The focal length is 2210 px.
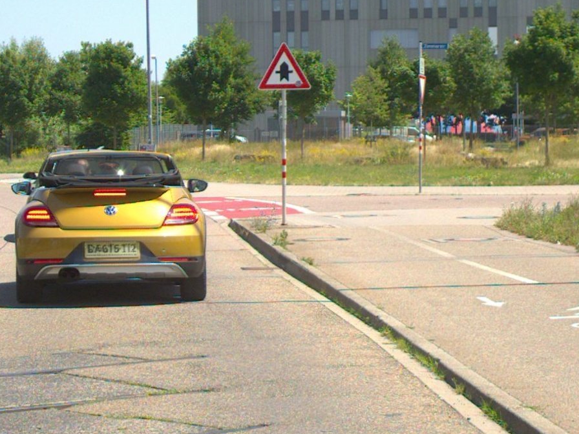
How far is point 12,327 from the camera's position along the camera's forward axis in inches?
714

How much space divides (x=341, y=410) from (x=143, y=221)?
726cm

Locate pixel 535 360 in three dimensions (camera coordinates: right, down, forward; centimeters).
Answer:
(158, 92, 1439)

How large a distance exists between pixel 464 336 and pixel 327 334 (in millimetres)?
1241

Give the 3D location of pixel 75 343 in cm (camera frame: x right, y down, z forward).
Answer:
(-163, 96, 1679)

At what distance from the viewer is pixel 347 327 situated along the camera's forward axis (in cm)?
1791

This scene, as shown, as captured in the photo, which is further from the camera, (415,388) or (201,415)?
(415,388)

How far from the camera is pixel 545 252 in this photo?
86.8ft

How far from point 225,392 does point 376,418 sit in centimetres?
175

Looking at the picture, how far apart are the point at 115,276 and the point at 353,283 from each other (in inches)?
121

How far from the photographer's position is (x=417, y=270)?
2350 cm

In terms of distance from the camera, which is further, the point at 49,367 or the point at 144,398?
the point at 49,367

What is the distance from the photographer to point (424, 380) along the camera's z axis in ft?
45.8

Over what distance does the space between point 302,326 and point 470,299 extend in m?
1.89

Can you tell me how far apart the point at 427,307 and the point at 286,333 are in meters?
1.84

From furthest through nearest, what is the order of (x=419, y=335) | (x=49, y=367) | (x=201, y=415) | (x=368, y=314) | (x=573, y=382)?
(x=368, y=314) > (x=419, y=335) > (x=49, y=367) > (x=573, y=382) > (x=201, y=415)

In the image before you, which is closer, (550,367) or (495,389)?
(495,389)

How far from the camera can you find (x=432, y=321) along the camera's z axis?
1743 cm

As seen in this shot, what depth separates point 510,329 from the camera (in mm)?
16626

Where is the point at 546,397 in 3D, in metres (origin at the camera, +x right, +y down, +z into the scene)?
(1.43, 1.00, 12.43)

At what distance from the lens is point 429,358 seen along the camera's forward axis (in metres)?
15.2

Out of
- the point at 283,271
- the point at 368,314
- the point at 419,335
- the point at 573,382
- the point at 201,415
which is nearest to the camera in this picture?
the point at 201,415

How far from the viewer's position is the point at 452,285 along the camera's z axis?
2102 cm
